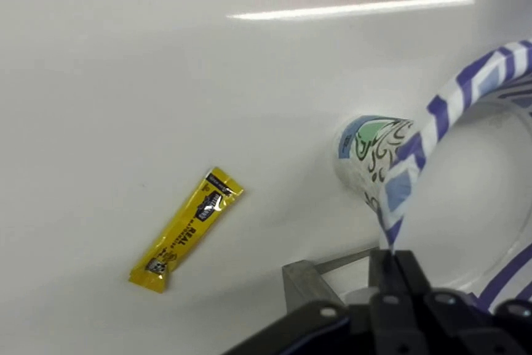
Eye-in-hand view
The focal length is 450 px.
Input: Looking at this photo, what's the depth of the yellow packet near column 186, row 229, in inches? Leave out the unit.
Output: 13.6
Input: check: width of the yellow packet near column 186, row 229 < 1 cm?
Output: no
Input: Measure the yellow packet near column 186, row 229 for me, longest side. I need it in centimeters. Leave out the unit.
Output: 11.0
